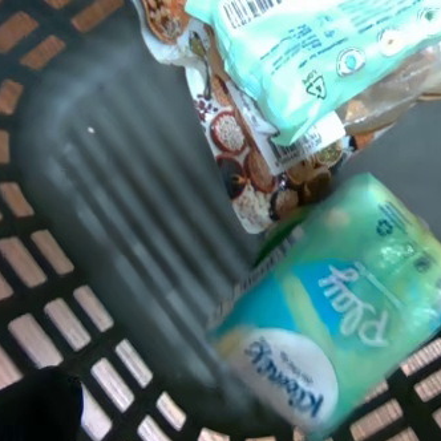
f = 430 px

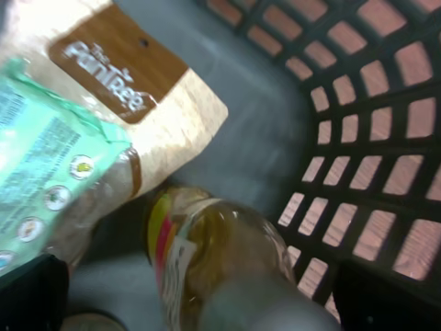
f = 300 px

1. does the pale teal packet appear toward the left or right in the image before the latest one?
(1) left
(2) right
(2)
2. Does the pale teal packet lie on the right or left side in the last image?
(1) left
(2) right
(1)
